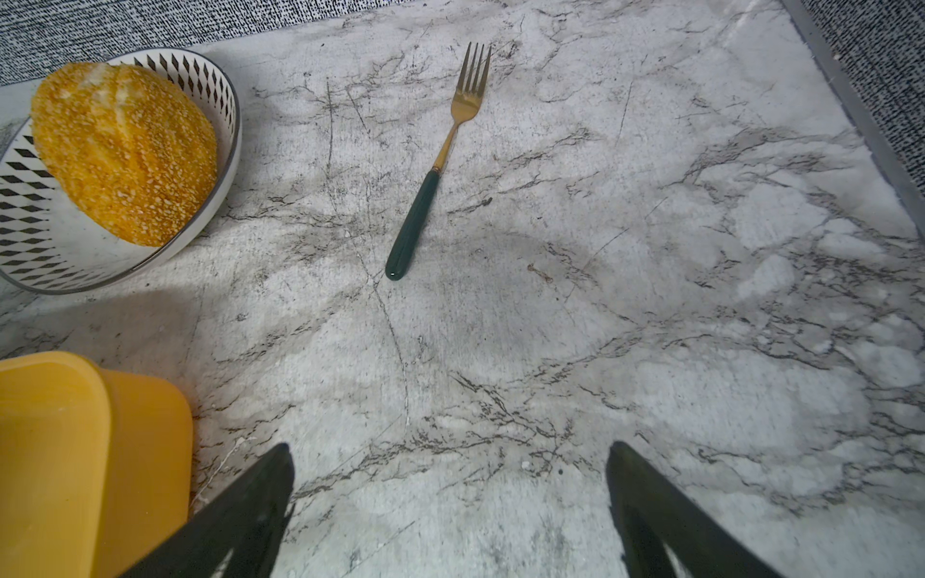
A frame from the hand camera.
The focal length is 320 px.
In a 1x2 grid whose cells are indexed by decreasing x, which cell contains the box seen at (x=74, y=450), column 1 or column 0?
column 1
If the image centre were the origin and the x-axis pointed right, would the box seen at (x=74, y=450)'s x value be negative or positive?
negative
